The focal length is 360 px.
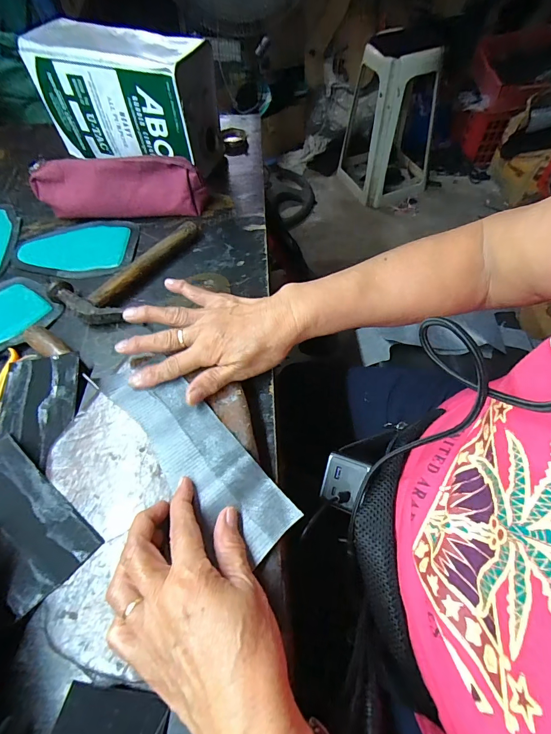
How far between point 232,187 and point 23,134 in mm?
452

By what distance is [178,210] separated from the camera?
0.504 meters

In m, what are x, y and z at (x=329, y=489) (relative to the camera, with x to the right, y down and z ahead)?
(0.055, 0.120, 0.360)

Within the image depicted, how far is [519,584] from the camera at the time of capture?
0.168 meters

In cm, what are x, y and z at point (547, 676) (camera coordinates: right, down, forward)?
(11.0, 12.5, 14.5)

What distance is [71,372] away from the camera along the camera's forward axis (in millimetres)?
377

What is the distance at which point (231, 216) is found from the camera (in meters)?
0.508

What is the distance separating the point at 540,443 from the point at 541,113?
5.937 feet

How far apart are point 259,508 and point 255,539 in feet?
0.070

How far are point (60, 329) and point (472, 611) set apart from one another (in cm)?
45.8

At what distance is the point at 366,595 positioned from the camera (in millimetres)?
299

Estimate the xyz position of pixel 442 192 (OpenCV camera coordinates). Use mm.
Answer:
(773, -809, 1564)

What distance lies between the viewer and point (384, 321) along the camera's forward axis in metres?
0.338

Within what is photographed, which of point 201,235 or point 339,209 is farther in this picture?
point 339,209

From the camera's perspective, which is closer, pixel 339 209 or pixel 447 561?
pixel 447 561

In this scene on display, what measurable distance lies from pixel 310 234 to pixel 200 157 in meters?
1.101

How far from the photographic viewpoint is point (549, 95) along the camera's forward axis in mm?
1273

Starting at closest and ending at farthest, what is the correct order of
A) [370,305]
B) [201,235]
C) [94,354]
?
[370,305]
[94,354]
[201,235]

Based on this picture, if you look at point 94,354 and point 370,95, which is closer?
point 94,354

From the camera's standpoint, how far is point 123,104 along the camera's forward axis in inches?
18.85

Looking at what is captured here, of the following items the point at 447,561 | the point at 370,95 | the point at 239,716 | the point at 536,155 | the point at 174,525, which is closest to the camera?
the point at 239,716

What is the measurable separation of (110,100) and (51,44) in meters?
0.096

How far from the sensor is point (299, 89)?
1.637m
